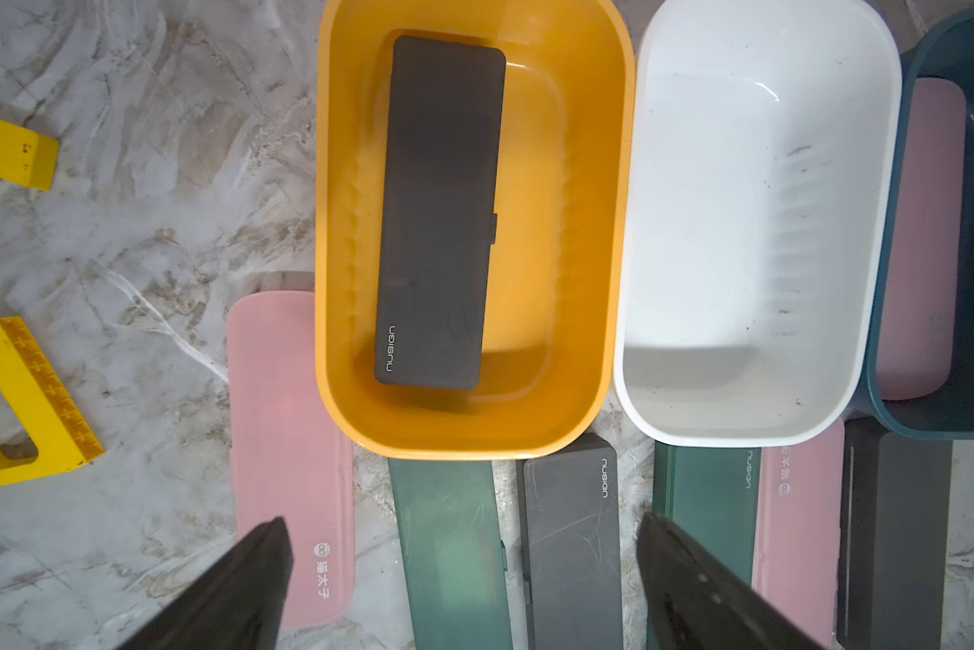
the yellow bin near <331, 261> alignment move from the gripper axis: left: 0.070 meters; up: 0.022 meters
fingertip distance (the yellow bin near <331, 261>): 0.151 meters
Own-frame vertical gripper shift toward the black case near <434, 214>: up
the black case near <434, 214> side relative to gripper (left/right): left
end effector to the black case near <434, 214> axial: 0.171 meters
